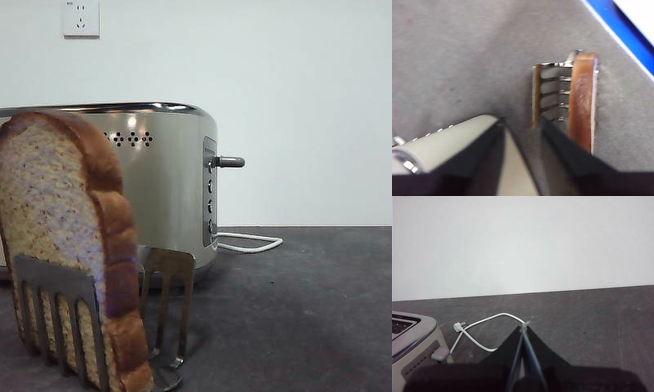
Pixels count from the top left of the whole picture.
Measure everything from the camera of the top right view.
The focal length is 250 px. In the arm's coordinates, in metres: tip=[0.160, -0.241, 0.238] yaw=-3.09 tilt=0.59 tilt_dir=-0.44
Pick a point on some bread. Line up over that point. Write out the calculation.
Bread: pixel (584, 100)
Spot straight below the gripper: (579, 102)
Offset right in the picture: about 0.003 m
Offset up in the picture: about 0.002 m
Picture right, in the arm's axes = (cos(yaw), sin(yaw)) = (cos(-3.09), sin(-3.09)) = (-0.999, -0.052)
Picture up, in the arm's axes = (-sin(yaw), cos(yaw)) = (0.052, -0.999)
Move = offset right * picture right + offset up * picture up = 0.003 * (-0.999, -0.052) + 0.002 * (0.052, -0.999) = (-0.003, -0.002) m
New position = tip + move = (0.160, -0.241) + (-0.003, -0.002) = (0.157, -0.243) m
Distance to move = sqrt((-0.003)^2 + (-0.002)^2) = 0.004 m
Already lined up (within 0.02 m)? 0.004 < 0.02, so yes
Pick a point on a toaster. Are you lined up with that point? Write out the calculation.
Toaster: pixel (445, 145)
Spot straight below the gripper: (579, 102)
Offset right in the picture: about -0.148 m
Offset up in the picture: about -0.061 m
Picture right, in the arm's axes = (cos(yaw), sin(yaw)) = (cos(-3.09), sin(-3.09)) = (-0.999, -0.052)
Picture up, in the arm's axes = (-sin(yaw), cos(yaw)) = (0.052, -0.999)
Move = offset right * picture right + offset up * picture up = -0.148 * (-0.999, -0.052) + (-0.061) * (0.052, -0.999) = (0.145, 0.069) m
New position = tip + move = (0.160, -0.241) + (0.145, 0.069) = (0.305, -0.172) m
Distance to move = sqrt(0.145^2 + 0.069^2) = 0.161 m
Lined up (within 0.02 m)? 0.161 >= 0.02, so no
